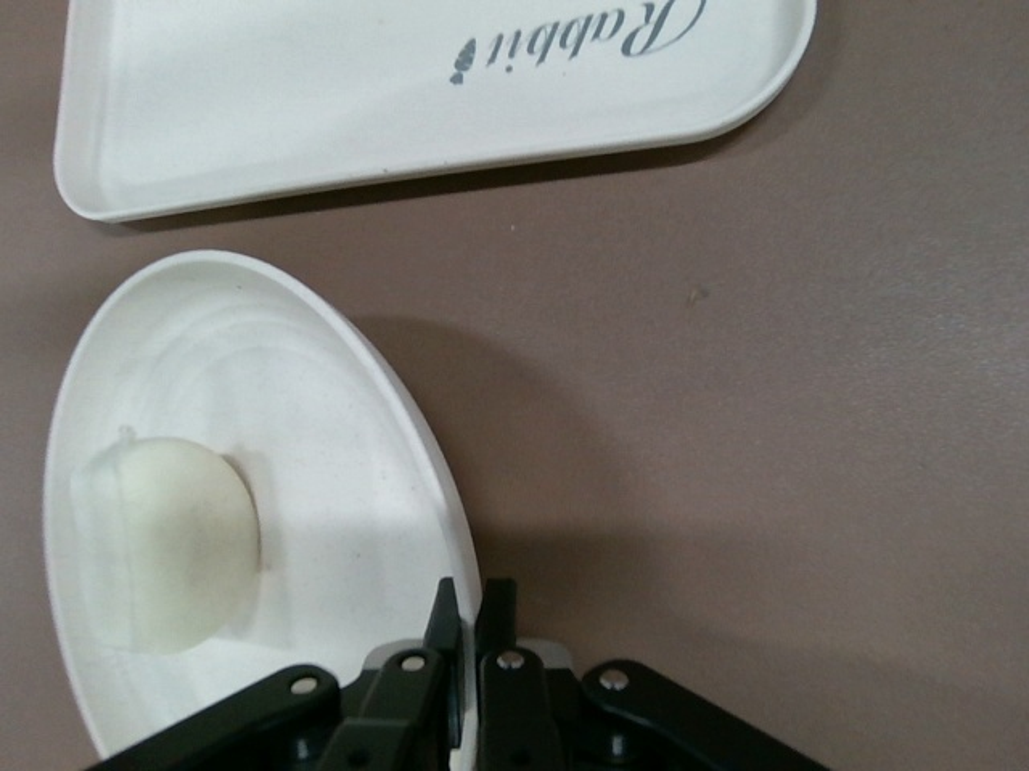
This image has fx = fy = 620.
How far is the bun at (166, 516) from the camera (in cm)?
19.1
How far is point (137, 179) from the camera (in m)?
0.261
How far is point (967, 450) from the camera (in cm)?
15.3
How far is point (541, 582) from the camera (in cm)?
18.5
